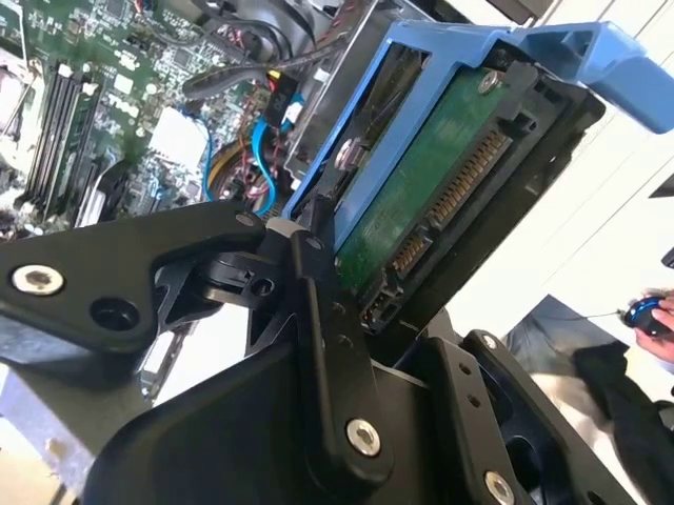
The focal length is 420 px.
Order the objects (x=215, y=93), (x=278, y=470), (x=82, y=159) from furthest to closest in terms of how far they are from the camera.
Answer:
(x=82, y=159), (x=215, y=93), (x=278, y=470)

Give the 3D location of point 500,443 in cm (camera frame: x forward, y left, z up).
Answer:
(8.0, -3.2, -3.7)

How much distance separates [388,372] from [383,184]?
5.7 centimetres

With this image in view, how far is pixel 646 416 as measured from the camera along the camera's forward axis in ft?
2.851

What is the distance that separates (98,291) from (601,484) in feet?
0.341

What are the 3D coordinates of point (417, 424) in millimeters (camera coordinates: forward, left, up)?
(84, -17, -35)

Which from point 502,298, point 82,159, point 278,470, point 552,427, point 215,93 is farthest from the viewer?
point 502,298

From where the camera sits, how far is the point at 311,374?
0.074 meters

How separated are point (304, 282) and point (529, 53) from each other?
0.072 metres

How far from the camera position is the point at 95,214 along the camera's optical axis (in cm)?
34.6

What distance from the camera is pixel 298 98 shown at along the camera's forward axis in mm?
301

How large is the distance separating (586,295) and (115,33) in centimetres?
69.2

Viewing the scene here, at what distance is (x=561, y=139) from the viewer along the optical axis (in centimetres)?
8.5

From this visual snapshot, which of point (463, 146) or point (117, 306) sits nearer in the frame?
point (117, 306)

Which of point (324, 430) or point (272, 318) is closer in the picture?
point (324, 430)

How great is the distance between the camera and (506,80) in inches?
3.58

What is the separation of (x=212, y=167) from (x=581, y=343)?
2.824 feet

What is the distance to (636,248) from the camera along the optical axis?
22.68 inches

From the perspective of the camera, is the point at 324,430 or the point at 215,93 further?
the point at 215,93

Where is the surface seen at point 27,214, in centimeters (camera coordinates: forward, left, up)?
(40.5, 30.2, 3.6)

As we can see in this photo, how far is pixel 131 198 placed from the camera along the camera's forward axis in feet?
1.347

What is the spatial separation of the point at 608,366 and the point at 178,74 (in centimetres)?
101.4

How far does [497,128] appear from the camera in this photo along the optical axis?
0.299 ft
